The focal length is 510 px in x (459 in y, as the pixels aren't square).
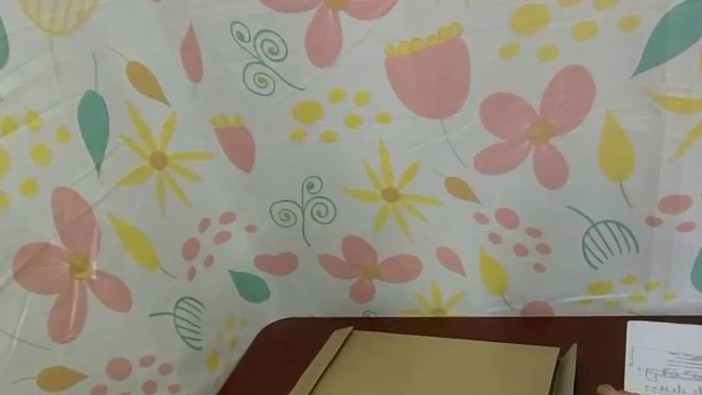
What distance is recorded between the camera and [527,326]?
2.329 feet

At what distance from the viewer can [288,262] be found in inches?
30.45

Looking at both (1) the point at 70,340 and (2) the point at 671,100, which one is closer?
(2) the point at 671,100

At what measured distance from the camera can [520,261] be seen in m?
0.636

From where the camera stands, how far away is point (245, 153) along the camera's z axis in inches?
26.53

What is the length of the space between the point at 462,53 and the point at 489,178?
6.16 inches

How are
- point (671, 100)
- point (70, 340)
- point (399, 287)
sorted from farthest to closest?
1. point (399, 287)
2. point (70, 340)
3. point (671, 100)

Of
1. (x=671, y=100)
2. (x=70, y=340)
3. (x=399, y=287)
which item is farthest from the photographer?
(x=399, y=287)

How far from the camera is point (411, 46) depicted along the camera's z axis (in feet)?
1.690

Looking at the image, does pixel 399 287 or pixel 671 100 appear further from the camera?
pixel 399 287

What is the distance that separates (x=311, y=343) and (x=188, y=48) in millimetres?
478

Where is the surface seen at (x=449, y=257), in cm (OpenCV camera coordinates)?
(13.0, 8.6, 66.3)

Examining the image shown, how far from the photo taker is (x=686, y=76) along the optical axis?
1.438 feet

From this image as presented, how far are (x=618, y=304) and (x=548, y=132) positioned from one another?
304mm

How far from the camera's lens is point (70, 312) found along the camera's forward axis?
0.511 meters

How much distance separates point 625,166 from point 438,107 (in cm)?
21.3

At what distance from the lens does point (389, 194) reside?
631mm

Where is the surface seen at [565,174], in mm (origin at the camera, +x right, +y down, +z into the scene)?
(239, -30, 550)

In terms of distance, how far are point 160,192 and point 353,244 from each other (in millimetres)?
239

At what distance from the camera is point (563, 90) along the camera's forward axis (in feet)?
1.635

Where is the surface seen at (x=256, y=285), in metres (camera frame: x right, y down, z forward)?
(-0.143, 0.152, 0.814)

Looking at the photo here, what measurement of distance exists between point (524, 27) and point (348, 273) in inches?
16.92
